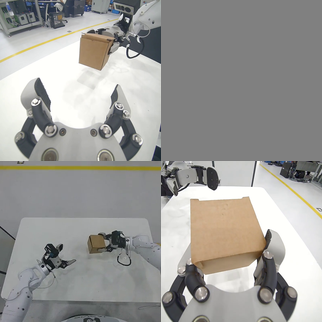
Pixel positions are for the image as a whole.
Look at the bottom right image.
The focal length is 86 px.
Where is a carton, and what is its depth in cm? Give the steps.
Position in the image: (224, 227)
Edges: (190, 237), (263, 234)
Apparent size = √((263 - 190)² + (237 - 234)²) = 73 px
True size ≈ 7.7 cm
Distance from the camera = focal length · true size / apparent size = 86 · 7.7 / 73 = 9.1 cm
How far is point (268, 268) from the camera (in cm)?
7.4
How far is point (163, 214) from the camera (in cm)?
38.3
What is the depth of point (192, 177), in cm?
24.1
